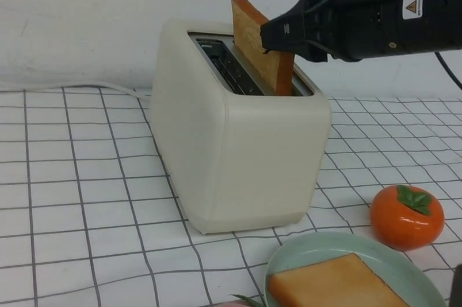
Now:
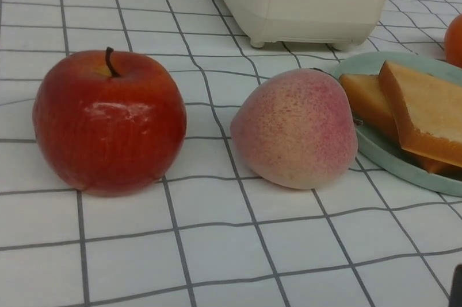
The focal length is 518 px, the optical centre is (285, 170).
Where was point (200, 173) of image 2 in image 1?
out of view
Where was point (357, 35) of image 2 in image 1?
[293, 218]
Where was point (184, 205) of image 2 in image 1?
out of view
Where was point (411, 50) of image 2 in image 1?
[343, 217]
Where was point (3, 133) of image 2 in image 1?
out of view
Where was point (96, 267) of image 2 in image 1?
out of view
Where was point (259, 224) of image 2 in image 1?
out of view
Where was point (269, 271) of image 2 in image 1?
out of view
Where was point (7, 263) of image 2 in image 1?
out of view
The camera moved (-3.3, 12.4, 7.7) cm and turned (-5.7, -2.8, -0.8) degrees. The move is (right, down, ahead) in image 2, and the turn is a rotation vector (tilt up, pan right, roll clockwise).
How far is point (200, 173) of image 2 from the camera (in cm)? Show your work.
Same point in image 1: out of view, so can't triangulate
Estimated depth ≈ 32.7 cm
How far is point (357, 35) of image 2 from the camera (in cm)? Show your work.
Same point in image 1: (293, 218)
Lens distortion: small
Without the rotation = (293, 218) rotated by (5.7, 2.8, 0.8) degrees = (318, 167)
Disparity in y = 167 − 35 = 132 px
Pixels from centre = 167 − 170 = -3 px
Depth = (focal length × move down − pixels from centre × move ahead) ÷ disparity = (518 × 12.4 − (-3) × 7.7) ÷ 132 = (6423.2 − (-23.1)) ÷ 132 = 6446.3 ÷ 132 = 48.8 cm
